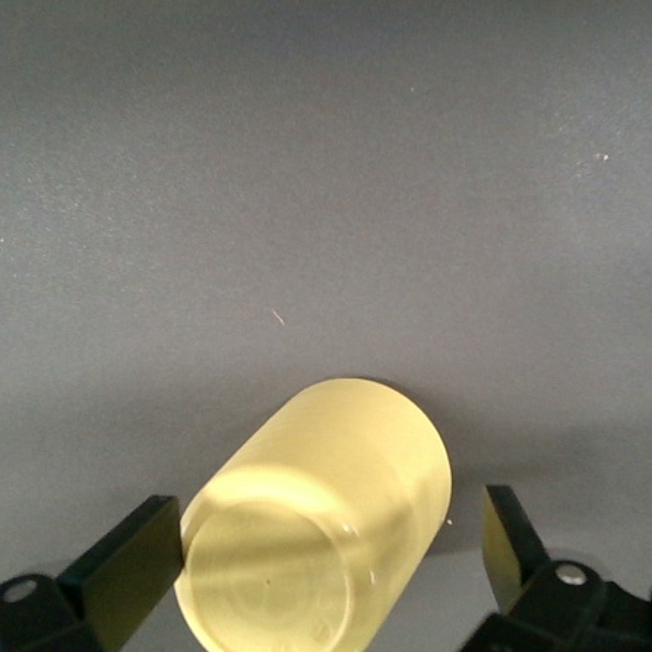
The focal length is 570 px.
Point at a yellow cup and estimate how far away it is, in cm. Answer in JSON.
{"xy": [312, 528], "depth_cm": 13.9}
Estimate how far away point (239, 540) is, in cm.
14.3
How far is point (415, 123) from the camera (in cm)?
21.0
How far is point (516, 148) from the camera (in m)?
0.210
